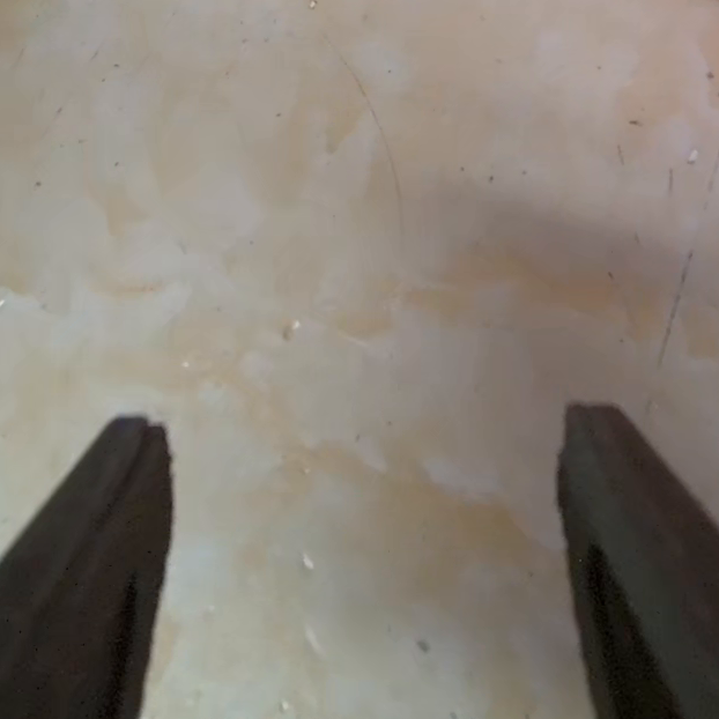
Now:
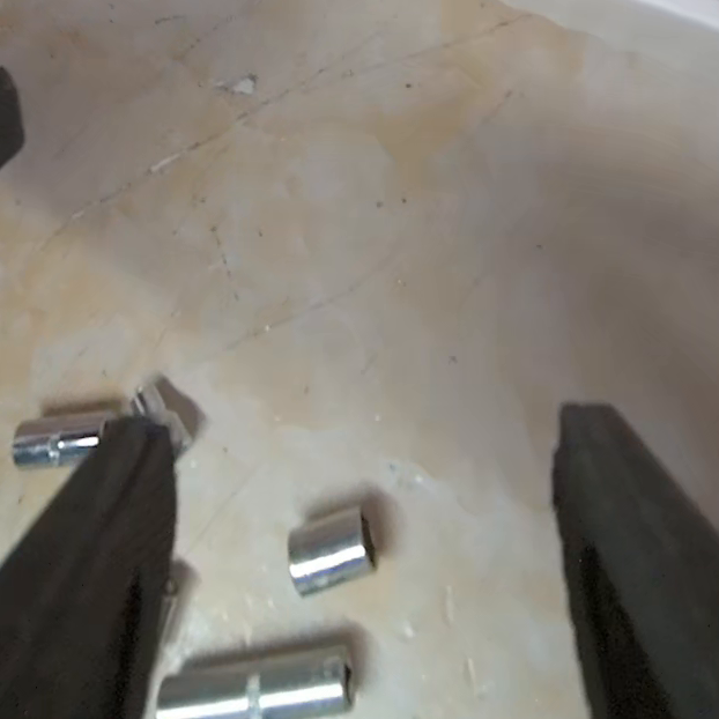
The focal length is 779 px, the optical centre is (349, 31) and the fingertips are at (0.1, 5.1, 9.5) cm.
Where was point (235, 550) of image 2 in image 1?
out of view
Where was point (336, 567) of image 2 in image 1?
out of view
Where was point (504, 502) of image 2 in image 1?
[86, 295]
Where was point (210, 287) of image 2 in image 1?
out of view
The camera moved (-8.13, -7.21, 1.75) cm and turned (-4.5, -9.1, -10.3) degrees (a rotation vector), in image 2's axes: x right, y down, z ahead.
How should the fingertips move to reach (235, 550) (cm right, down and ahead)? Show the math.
In image 1: out of view, so can't triangulate
Depth by eye ≈ 19.9 cm
Right of the camera ≈ -2.9 cm
Down from the camera ≈ 12.4 cm
From the fingertips = (right, down, depth) - fingertips = (-2.9, 12.4, 19.9) - (0.1, 5.1, 9.5) = (-3.0, 7.3, 10.4) cm
Between the fingers? no
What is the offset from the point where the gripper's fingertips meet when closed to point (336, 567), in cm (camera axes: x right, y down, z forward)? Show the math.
In image 1: out of view, so can't triangulate
Depth by eye ≈ 18.6 cm
Right of the camera ≈ -0.3 cm
Down from the camera ≈ 12.0 cm
From the fingertips = (right, down, depth) - fingertips = (-0.3, 12.0, 18.6) - (0.1, 5.1, 9.5) = (-0.4, 6.9, 9.1) cm
Between the fingers? no
